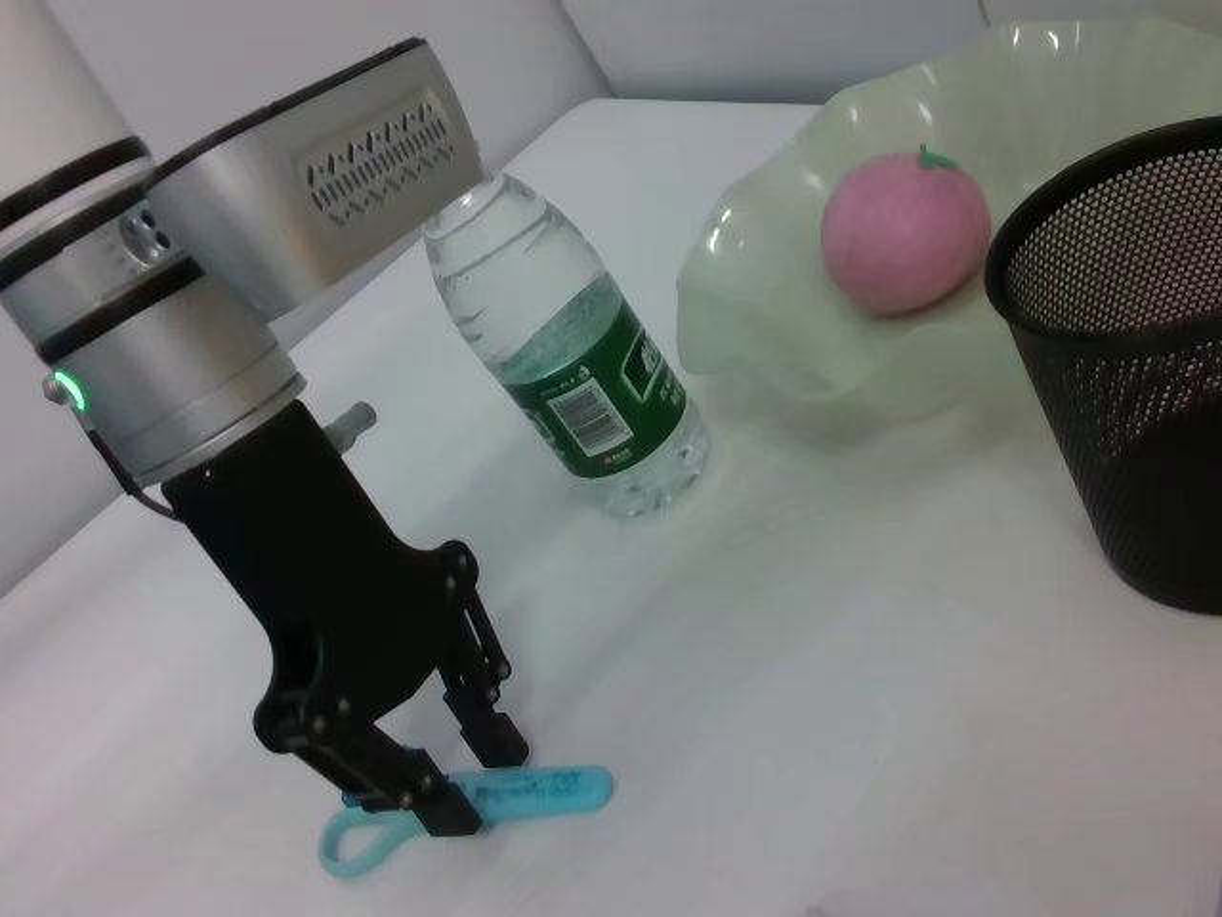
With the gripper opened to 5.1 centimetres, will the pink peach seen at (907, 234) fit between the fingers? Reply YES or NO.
NO
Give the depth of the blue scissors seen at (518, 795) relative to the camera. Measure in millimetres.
The camera is 391 millimetres from the blue scissors seen at (518, 795).
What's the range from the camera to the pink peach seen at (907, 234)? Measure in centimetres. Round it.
About 44 centimetres.
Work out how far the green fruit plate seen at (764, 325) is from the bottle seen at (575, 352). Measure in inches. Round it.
Straight line: 4 inches.
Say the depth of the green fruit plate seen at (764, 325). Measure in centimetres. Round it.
49 centimetres.
